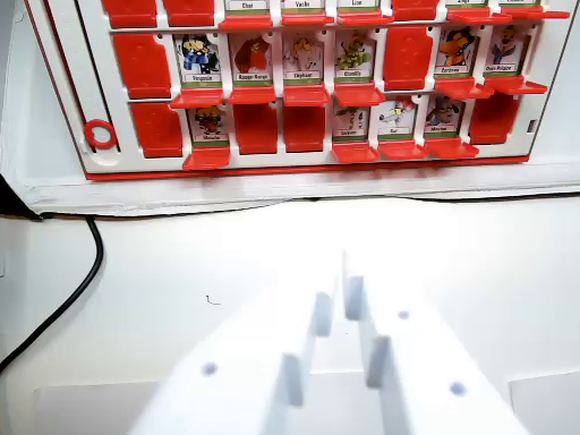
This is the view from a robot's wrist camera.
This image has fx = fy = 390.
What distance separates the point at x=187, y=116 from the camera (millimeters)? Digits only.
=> 255
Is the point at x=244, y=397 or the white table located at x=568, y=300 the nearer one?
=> point at x=244, y=397
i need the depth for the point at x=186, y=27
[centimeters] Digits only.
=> 22.3
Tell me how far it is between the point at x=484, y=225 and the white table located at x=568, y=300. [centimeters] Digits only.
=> 7.5
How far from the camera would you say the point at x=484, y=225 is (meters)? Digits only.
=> 0.288
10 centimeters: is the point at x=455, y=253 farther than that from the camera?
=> yep
